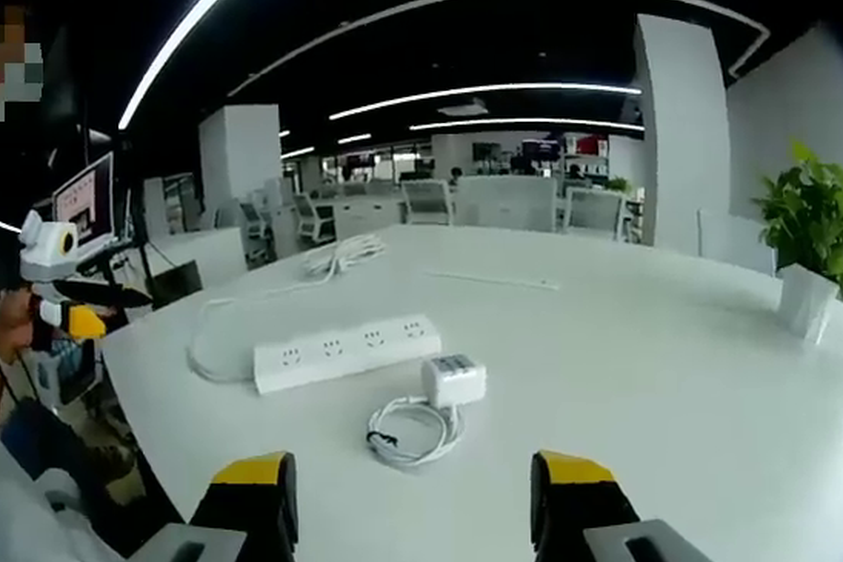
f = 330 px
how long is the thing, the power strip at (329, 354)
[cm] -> 19.9
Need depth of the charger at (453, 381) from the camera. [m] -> 0.258
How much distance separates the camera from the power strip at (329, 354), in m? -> 0.323
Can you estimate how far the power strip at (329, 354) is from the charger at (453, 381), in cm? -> 13.4
